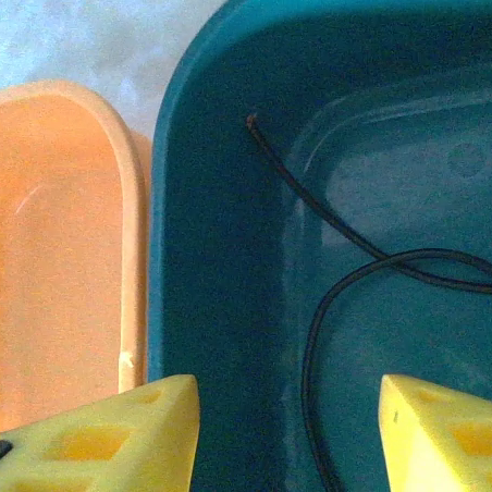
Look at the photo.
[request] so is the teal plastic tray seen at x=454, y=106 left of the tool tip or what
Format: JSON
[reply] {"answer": false}
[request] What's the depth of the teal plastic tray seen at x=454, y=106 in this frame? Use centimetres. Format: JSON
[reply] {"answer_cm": 14.7}
